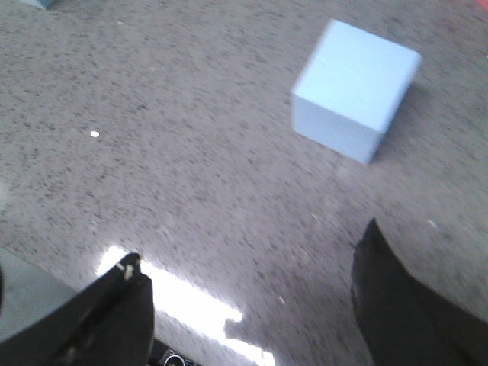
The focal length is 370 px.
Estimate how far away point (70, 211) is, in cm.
29.8
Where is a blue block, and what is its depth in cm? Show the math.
Pixel: (351, 85)
Opposite edges: (322, 144), (376, 36)
Apparent size = sqrt((376 - 322)^2 + (144 - 36)^2) = 121 px
Real size: about 8.2 cm
Distance = focal length * real size / apparent size = 370 * 8.2 / 121 = 25.1 cm
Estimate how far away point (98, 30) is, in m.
0.349
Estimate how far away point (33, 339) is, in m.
0.071
